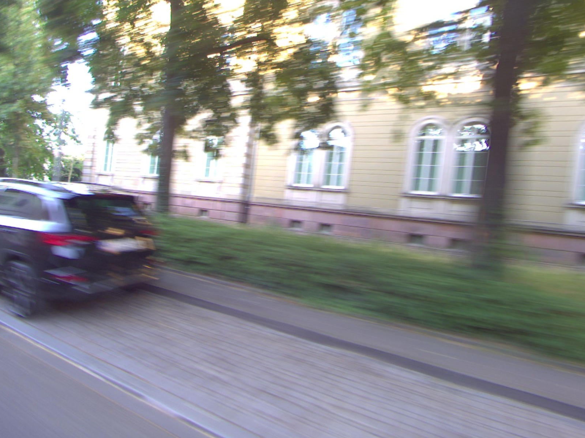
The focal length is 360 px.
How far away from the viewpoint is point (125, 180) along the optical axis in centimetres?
2586

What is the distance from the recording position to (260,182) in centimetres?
2123

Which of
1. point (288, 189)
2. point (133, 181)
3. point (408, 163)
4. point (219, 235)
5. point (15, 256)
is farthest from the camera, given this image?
point (133, 181)

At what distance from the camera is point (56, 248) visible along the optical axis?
3.98 meters

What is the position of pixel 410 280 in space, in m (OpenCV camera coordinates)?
(1.63, 0.83, 5.09)

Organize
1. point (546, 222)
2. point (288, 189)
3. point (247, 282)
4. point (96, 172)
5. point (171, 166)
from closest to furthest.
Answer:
point (247, 282) → point (171, 166) → point (546, 222) → point (288, 189) → point (96, 172)

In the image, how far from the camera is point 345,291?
18.3 feet

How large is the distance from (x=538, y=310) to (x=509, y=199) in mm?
1723

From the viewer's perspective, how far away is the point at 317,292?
547 cm

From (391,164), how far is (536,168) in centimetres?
578

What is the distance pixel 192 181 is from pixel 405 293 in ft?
65.5

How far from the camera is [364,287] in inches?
212

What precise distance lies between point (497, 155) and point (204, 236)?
4.91 meters

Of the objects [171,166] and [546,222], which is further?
[546,222]

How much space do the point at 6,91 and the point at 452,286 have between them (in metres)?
14.0

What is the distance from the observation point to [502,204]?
5361 mm

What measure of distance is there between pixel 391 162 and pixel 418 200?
2.27m

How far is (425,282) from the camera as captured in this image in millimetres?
5167

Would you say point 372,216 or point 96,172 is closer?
point 372,216

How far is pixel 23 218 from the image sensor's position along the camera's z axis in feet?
14.1

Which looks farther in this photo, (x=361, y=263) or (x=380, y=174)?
(x=380, y=174)

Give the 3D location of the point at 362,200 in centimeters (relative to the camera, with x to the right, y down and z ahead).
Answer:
(350, -89, 1842)

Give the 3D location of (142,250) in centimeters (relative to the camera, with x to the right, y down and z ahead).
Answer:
(-206, 41, 483)
